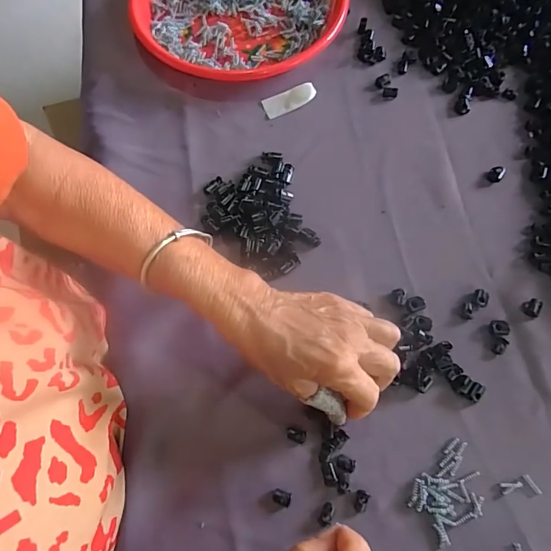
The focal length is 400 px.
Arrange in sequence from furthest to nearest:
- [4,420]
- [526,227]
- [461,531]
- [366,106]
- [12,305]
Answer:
[366,106] → [526,227] → [461,531] → [12,305] → [4,420]

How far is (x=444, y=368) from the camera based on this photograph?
331mm

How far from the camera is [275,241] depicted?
0.36 meters

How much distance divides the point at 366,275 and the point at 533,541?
0.23 m

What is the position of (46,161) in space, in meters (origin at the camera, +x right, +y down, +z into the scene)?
(-0.143, -0.071, 0.252)

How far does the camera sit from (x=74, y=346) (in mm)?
279

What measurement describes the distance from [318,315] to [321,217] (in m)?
0.13

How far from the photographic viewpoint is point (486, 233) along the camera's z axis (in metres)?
0.38

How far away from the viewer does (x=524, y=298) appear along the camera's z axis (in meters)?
0.35

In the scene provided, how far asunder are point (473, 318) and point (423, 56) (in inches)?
11.53

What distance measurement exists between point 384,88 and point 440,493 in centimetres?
38.4

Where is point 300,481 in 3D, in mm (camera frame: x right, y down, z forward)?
(19, 157, 307)

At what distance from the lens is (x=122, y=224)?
0.869 feet

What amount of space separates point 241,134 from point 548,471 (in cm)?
40.0

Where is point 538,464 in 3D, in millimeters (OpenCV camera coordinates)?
(201, 145, 310)

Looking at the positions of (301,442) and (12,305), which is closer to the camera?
(12,305)

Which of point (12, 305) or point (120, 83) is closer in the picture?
point (12, 305)

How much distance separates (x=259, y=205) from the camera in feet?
1.24

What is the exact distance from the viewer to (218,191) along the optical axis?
391mm

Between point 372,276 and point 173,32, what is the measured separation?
359 millimetres

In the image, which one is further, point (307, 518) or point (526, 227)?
point (526, 227)

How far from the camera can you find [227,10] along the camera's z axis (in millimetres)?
473

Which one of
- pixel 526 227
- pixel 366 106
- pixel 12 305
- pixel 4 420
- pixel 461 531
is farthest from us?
pixel 366 106
